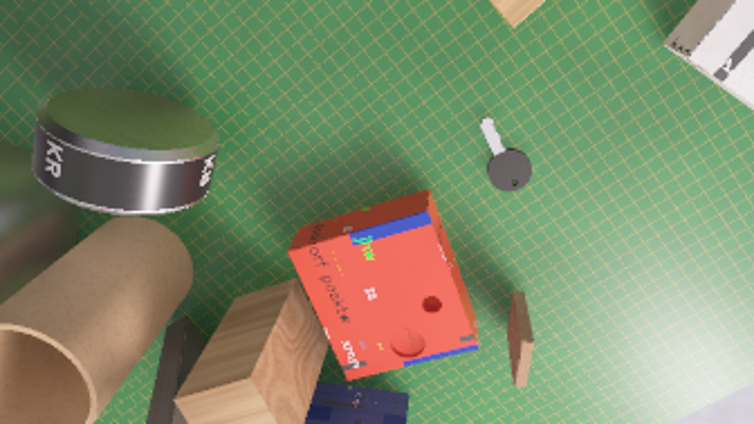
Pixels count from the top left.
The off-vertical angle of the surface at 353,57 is 90 deg.
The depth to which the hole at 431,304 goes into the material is 9 mm.
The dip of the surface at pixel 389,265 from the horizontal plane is 0 deg.
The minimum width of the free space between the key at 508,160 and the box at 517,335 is 66 mm.
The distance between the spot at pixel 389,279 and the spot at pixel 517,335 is 78 mm.
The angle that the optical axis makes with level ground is 65 deg.
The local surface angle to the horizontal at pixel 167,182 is 49 deg.
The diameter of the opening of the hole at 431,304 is 11 mm.
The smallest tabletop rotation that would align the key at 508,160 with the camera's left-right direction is 53 deg.
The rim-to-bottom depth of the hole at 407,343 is 4 mm.
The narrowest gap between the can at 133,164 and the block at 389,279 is 54 mm.
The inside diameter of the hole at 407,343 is 20 mm.
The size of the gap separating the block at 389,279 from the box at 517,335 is 19 mm.
